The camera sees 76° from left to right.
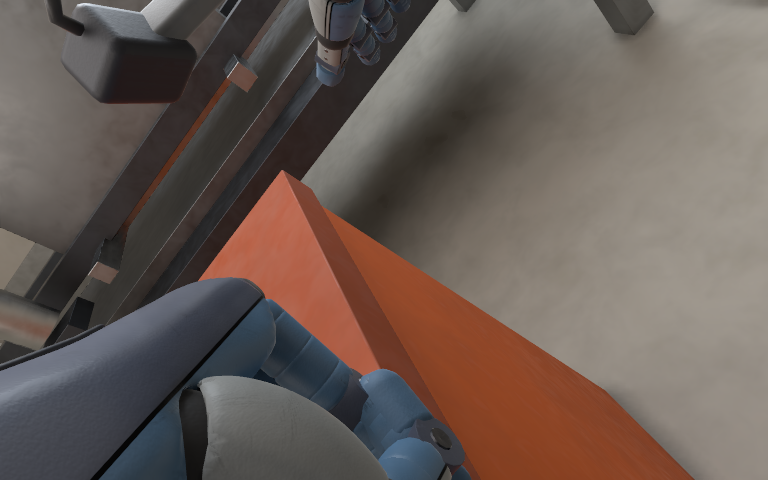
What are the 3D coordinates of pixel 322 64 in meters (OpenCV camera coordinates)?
(-0.033, -0.094, 0.264)

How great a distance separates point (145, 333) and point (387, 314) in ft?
1.28

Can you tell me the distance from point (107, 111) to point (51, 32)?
21.7 centimetres

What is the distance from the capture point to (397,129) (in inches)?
97.56

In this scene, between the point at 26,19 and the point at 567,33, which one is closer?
the point at 26,19

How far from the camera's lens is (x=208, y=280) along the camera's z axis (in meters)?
0.11

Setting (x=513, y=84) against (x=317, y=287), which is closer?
(x=317, y=287)

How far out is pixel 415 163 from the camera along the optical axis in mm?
2195

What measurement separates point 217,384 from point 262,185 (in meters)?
1.37

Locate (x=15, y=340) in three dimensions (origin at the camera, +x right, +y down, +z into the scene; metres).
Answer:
(-0.974, 0.266, 1.303)

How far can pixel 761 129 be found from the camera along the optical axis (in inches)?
45.22

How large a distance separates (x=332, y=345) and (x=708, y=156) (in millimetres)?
1223

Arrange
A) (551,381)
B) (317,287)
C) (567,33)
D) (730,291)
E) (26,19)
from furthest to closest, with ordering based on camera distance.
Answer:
(567,33) > (26,19) > (730,291) > (551,381) > (317,287)

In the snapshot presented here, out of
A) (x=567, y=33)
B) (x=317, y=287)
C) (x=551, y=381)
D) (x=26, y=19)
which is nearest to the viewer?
(x=317, y=287)

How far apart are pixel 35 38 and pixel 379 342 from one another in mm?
1357

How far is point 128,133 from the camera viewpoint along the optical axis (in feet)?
4.57

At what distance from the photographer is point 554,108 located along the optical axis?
1.70 meters

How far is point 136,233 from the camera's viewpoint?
1.97m

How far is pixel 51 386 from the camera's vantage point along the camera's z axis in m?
0.06

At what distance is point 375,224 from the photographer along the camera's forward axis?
2.19 m

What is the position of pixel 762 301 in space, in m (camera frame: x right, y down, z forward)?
(0.754, 0.123, 0.982)

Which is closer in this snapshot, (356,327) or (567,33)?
(356,327)
